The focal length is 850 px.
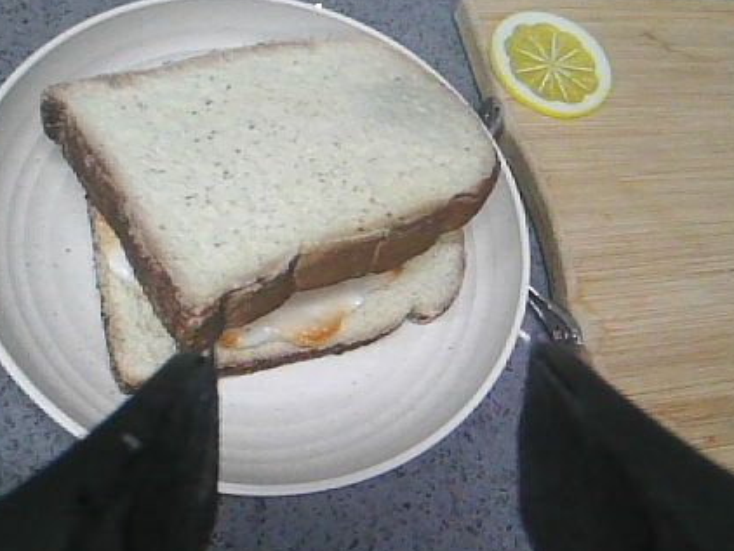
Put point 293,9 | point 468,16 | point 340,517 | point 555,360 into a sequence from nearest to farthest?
point 555,360
point 340,517
point 293,9
point 468,16

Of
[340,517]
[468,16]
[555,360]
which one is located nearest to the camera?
[555,360]

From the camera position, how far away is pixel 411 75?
32.8 cm

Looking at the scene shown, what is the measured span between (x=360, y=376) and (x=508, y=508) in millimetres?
67

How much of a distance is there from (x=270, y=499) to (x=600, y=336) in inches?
5.34

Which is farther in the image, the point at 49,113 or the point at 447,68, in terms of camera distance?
the point at 447,68

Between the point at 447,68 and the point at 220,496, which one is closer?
the point at 220,496

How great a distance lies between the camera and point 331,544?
0.282 metres

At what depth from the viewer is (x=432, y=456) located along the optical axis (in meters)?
0.305

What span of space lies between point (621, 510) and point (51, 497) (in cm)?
5.4

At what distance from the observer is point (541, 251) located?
1.155 ft

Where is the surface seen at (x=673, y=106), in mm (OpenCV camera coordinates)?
(142, -78, 391)

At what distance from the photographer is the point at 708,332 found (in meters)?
0.339

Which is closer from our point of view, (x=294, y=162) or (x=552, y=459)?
(x=552, y=459)

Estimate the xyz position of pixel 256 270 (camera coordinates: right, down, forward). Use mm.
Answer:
(-32, -2, 249)

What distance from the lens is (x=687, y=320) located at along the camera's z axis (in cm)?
33.9

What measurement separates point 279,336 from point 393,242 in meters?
0.050

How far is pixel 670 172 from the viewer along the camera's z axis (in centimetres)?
37.2

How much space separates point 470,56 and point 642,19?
0.095m

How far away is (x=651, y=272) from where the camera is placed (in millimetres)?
345

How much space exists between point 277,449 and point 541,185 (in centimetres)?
15.4

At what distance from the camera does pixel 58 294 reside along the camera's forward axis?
287 mm

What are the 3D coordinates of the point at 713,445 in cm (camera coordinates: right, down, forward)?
(12.6, 6.1, 31.8)
